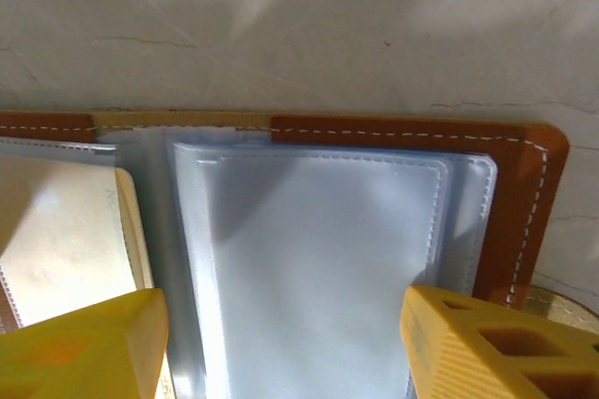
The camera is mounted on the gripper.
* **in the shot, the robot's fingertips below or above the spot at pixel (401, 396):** above
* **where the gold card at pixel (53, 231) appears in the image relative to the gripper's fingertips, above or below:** above
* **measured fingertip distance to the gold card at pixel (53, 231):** 0.065 m
